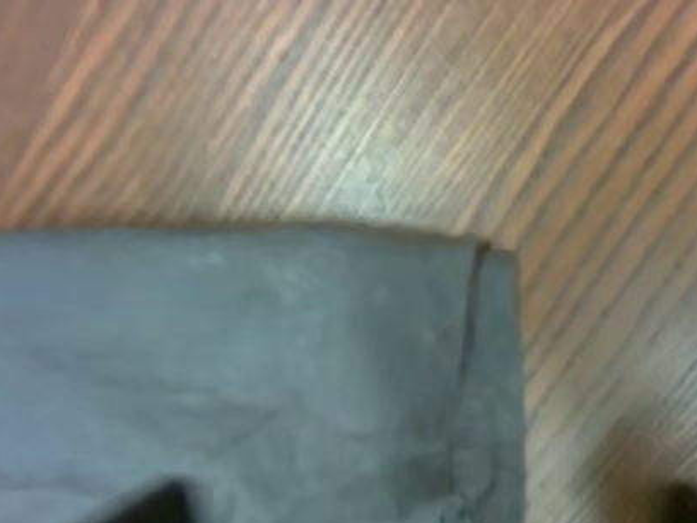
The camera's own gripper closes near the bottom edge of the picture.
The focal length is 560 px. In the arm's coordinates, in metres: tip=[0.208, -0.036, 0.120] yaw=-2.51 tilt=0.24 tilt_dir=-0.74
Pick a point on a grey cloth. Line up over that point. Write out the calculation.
Grey cloth: at (279, 364)
Going straight down, the gripper lands at: (445, 331)
Offset right in the image ~ -0.068 m
Offset up in the image ~ -0.016 m
Image right, in the arm's axes = (cos(yaw), sin(yaw)) = (cos(-2.51), sin(-2.51)) = (-0.807, -0.590)
Image up, in the arm's axes = (-sin(yaw), cos(yaw)) = (0.590, -0.807)
Move = offset right * image right + offset up * image up = -0.068 * (-0.807, -0.590) + (-0.016) * (0.590, -0.807) = (0.045, 0.053) m
New position = tip + move = (0.208, -0.036) + (0.045, 0.053) = (0.253, 0.017) m
Distance to move = sqrt(0.045**2 + 0.053**2) = 0.070 m
Lined up to begin with (within 0.02 m)? 0.070 >= 0.02, so no
